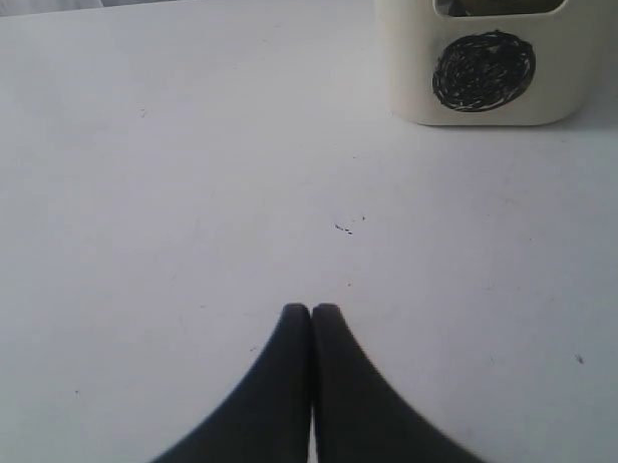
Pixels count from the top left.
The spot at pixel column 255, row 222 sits 34.1 centimeters from the camera.
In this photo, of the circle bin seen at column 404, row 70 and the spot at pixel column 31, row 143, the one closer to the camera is the circle bin seen at column 404, row 70.
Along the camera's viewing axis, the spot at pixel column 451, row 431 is 22.8 centimeters out.
